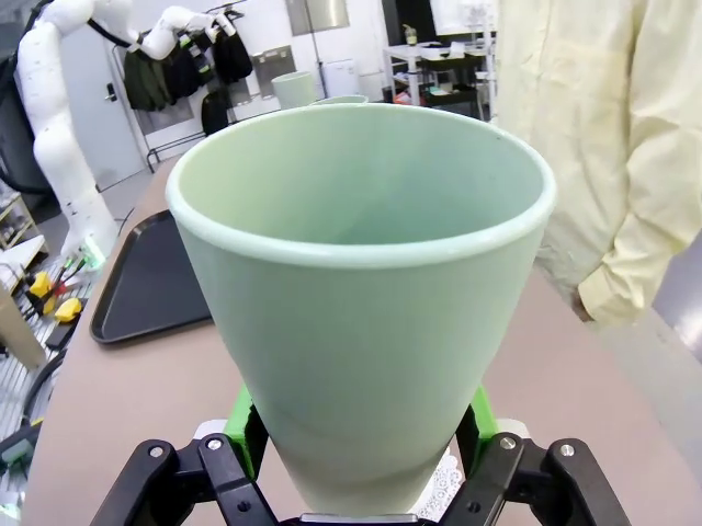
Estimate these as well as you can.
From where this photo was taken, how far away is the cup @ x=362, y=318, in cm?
Approximately 5.8 cm.

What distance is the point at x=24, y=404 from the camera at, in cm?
Approximately 54.1 cm.

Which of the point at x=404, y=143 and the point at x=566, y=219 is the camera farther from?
The point at x=566, y=219.

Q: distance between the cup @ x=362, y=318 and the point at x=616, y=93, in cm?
Approximately 59.2 cm.

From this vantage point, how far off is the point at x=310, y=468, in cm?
Approximately 10.6 cm.

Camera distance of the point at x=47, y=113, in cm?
Approximately 65.7 cm.

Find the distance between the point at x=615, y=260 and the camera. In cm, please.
Approximately 52.3 cm.

